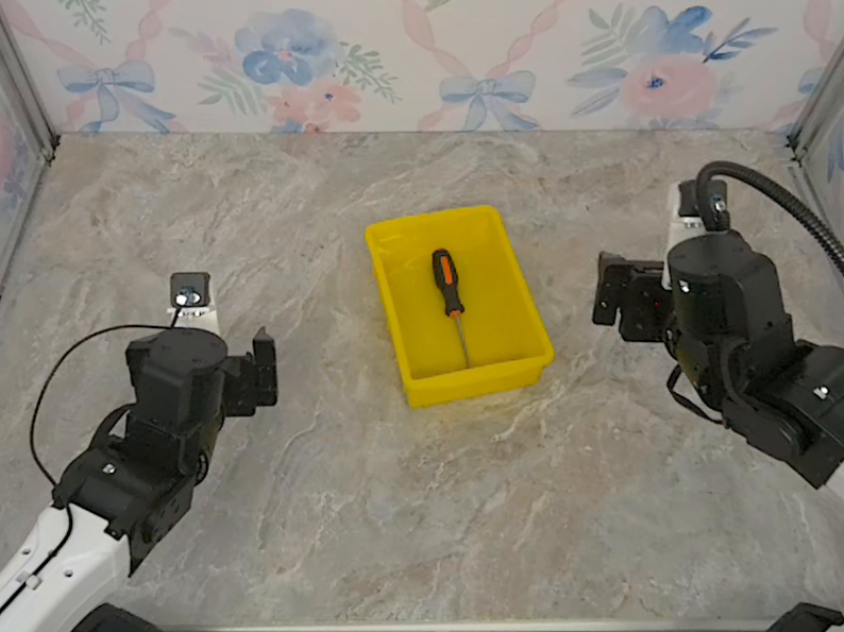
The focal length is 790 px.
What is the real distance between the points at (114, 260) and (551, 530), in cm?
65.6
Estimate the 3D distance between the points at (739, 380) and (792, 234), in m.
0.657
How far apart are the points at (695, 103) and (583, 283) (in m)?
0.374
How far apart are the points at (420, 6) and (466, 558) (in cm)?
70.0
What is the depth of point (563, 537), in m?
0.859
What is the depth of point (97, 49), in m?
1.134
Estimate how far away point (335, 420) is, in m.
0.941
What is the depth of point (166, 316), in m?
1.031
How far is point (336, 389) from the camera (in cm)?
96.5
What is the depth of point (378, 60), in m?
1.152
